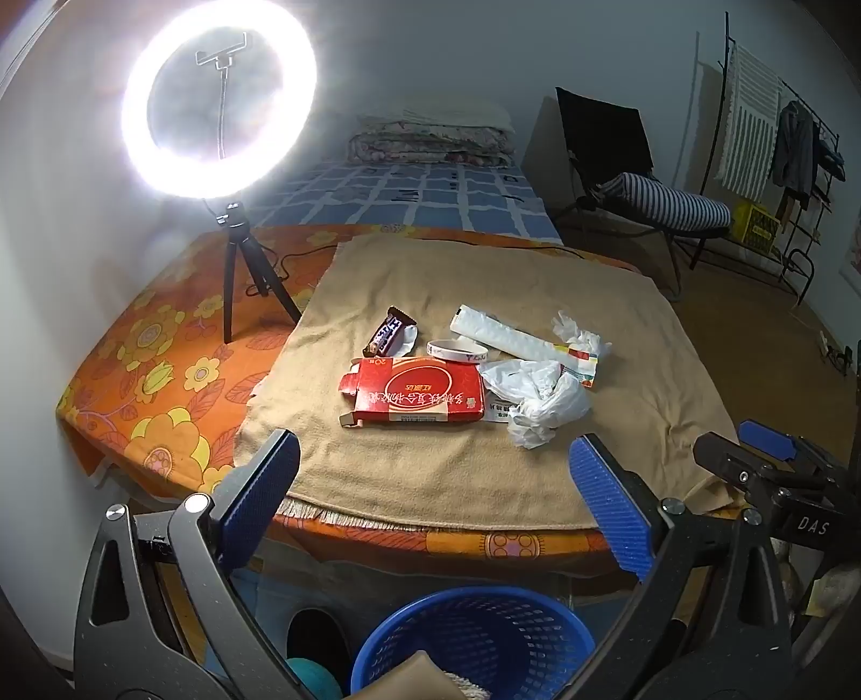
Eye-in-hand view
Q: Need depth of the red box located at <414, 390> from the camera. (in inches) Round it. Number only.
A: 14
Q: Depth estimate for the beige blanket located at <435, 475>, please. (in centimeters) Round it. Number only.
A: 31
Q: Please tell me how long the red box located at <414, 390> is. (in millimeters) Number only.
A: 153
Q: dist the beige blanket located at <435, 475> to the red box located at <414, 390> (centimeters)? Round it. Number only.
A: 9
